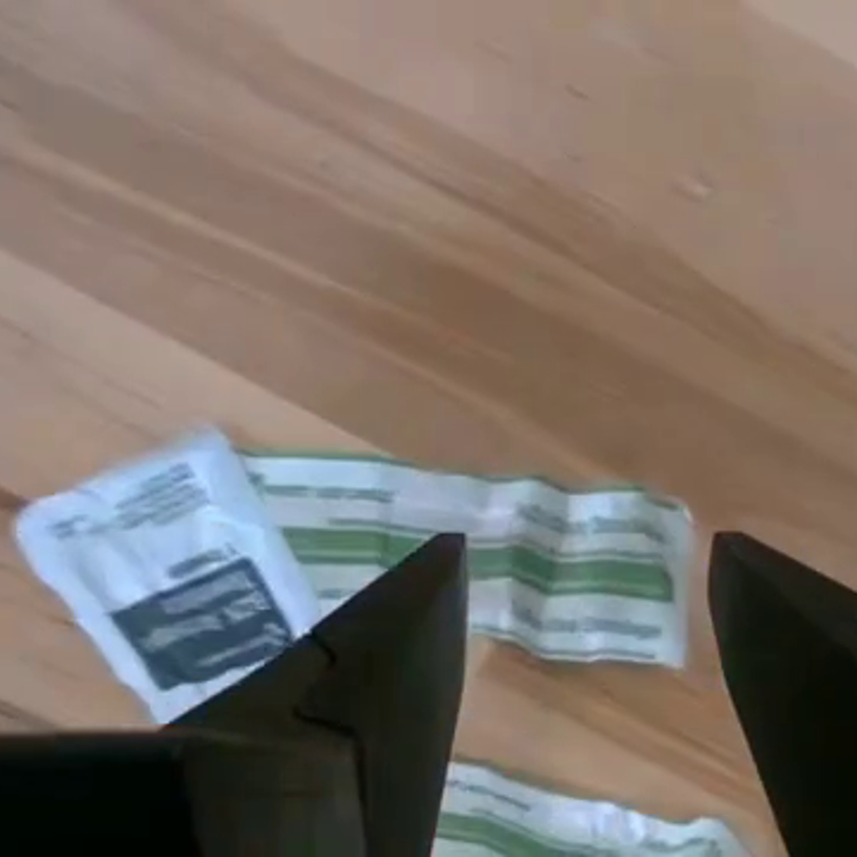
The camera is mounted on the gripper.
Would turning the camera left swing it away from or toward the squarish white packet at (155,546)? toward
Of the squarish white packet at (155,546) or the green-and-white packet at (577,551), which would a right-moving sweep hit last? the green-and-white packet
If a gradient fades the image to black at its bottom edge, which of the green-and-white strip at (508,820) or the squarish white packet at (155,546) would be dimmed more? the green-and-white strip
